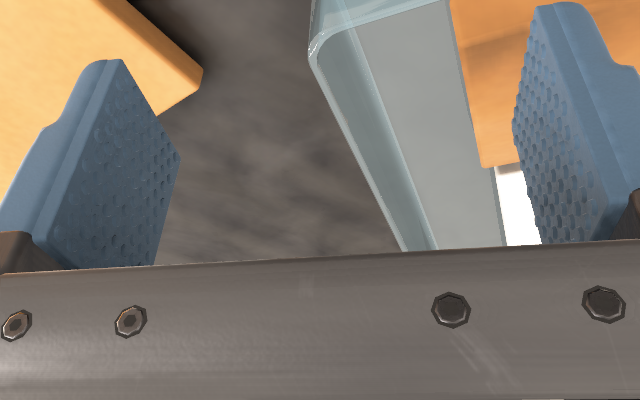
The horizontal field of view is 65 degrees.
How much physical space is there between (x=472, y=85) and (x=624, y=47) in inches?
1.62

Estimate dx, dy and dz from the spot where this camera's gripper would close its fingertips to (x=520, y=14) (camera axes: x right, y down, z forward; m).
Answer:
(0.048, -0.019, -0.004)

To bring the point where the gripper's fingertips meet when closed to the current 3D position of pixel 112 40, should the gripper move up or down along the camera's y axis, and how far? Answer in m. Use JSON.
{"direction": "up", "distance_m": 0.035}

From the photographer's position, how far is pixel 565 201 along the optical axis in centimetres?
9.4

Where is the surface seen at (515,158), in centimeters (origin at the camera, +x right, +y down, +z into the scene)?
(9.2, -2.0, 23.4)

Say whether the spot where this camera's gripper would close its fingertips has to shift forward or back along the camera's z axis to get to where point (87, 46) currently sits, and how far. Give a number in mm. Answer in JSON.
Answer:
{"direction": "forward", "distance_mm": 69}

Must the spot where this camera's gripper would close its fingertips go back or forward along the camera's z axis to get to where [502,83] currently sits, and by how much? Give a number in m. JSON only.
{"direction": "forward", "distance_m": 0.024}

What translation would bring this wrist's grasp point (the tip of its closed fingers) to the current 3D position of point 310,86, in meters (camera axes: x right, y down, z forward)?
(-0.006, -0.026, 0.104)

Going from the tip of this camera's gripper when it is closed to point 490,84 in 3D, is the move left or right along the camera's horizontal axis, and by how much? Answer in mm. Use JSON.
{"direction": "right", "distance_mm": 50}

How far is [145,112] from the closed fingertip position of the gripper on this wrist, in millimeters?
48

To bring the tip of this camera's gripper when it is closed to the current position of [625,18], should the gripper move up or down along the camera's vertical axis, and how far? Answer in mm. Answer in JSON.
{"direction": "up", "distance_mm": 18}

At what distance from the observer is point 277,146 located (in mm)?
267

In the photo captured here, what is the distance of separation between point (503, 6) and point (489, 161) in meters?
0.12

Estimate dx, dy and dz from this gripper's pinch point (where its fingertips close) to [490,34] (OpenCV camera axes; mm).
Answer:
(41, -15, -2)

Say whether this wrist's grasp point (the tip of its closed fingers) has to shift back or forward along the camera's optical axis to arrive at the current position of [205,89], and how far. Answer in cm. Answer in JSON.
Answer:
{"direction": "forward", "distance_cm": 10.7}

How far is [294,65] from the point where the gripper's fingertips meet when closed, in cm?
10.1

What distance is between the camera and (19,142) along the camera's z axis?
0.25 meters

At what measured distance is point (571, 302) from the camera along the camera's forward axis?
0.198ft

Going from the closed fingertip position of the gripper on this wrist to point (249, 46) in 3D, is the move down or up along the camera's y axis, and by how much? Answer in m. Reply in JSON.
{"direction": "up", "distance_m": 0.039}
